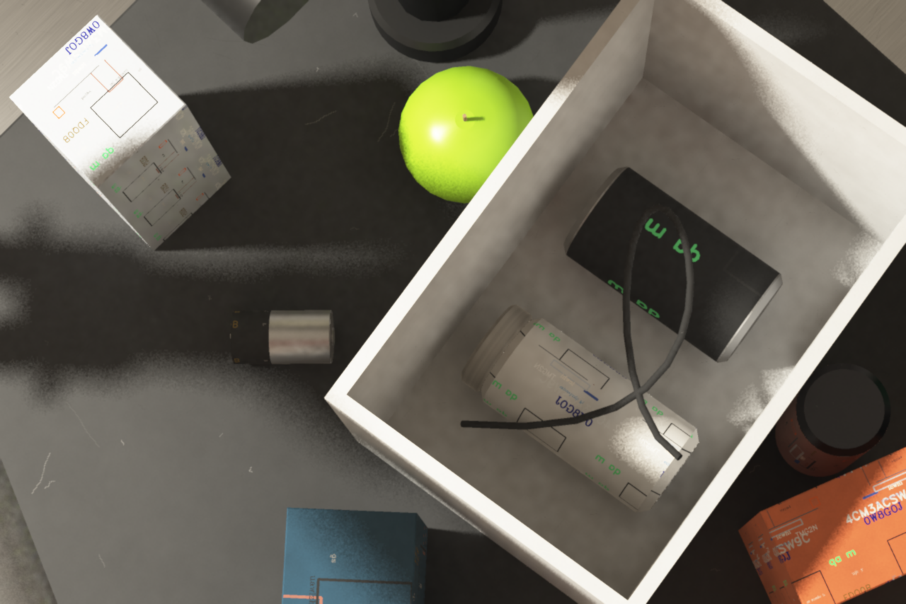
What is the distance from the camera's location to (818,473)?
144.1 cm

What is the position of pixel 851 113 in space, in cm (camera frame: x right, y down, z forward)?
(21.5, -10.2, 128.6)

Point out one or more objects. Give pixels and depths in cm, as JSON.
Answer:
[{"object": "can", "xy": [662, 266], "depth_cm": 142.2}]

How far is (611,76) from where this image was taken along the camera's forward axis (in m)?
1.380

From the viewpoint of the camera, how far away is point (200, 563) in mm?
1472

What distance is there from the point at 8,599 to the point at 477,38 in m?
0.595

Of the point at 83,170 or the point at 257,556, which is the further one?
the point at 257,556

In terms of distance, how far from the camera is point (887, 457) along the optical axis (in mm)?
1311

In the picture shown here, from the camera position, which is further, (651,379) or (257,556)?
(257,556)

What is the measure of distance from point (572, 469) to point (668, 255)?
150mm

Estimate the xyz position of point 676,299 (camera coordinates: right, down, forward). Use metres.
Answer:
(0.133, -0.001, 1.425)

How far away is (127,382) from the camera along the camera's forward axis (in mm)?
1492

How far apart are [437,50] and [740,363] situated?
0.888ft

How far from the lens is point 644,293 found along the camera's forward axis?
4.705 feet

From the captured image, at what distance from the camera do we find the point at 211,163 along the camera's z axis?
1.453 meters

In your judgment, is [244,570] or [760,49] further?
[244,570]

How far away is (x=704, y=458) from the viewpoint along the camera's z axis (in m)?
1.467

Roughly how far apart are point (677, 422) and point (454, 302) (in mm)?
152
